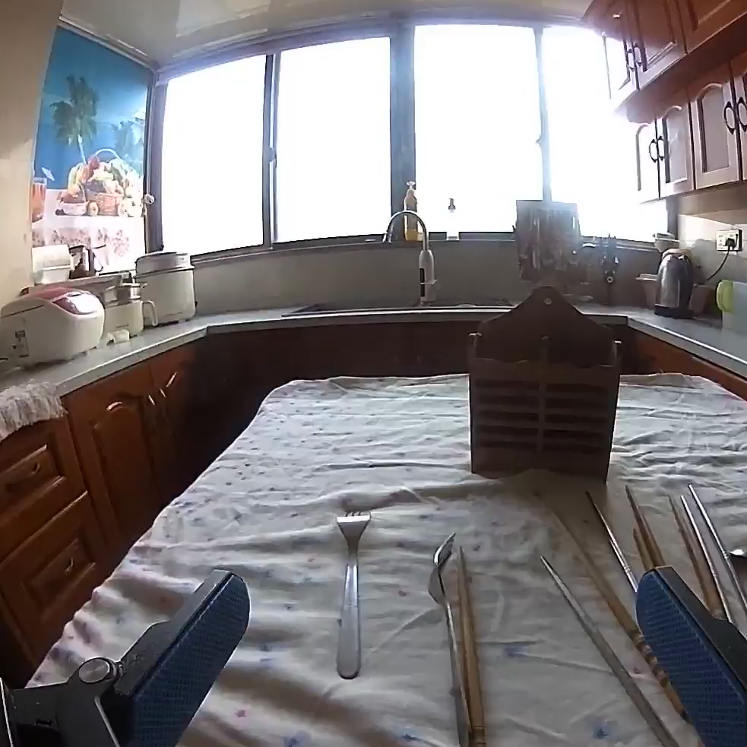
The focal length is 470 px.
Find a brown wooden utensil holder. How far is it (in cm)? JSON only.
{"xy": [544, 365], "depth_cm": 42.7}
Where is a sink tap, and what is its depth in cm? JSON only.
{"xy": [425, 255], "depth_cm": 175.8}
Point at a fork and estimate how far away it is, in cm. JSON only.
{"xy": [349, 523], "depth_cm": 36.9}
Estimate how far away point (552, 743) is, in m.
0.186
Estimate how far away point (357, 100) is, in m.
1.807
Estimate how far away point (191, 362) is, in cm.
137.2
